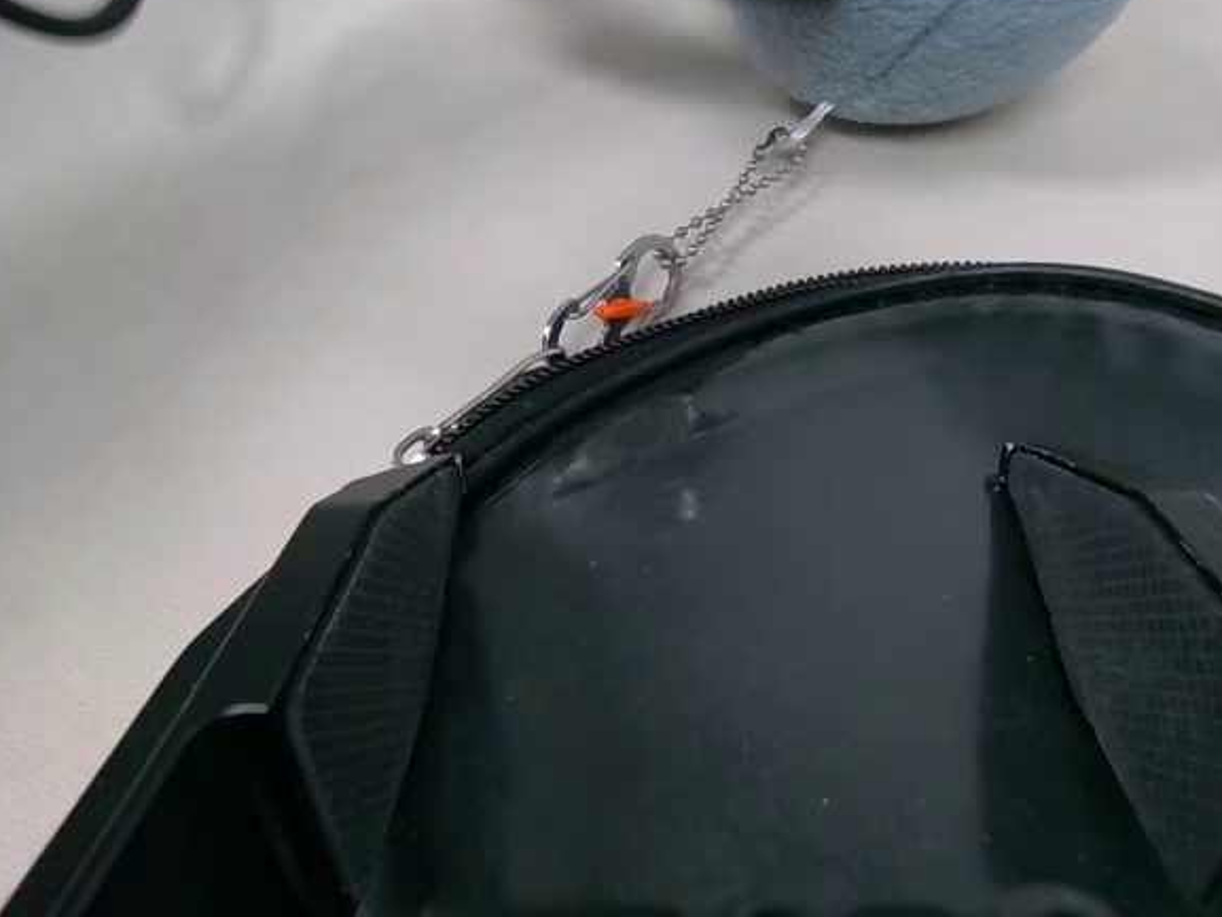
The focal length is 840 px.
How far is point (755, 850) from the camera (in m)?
0.082
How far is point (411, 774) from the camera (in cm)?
8.5
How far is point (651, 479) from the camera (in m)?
0.106
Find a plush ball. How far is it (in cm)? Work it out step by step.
Pixel: (966, 1)
Edge pixels: (735, 12), (1119, 12)
Size in the image = 1119 − 735 = 384 px
Physical size ≈ 6.7 cm
Depth = focal length × physical size / size in the image = 840 × 6.7 / 384 = 14.7 cm
